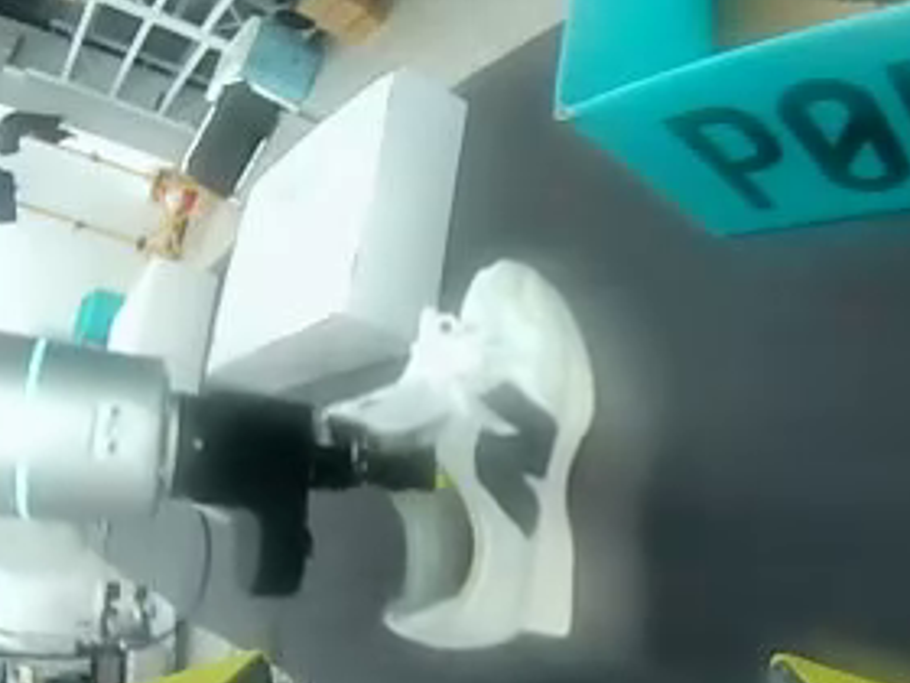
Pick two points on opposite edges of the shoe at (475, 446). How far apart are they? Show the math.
True span ≈ 23.2 cm
Edges: (439, 316), (528, 632)
Apparent span = sqrt((528 - 439)^2 + (632 - 316)^2) = 328 px
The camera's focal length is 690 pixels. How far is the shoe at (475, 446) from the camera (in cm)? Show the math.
Depth = focal length * true span / apparent span = 690 * 23.2 / 328 = 48.8 cm
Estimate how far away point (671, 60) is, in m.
0.420
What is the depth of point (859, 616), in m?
0.324
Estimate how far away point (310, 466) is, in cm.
37.0
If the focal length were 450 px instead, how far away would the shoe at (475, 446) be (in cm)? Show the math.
Depth = focal length * true span / apparent span = 450 * 23.2 / 328 = 31.8 cm
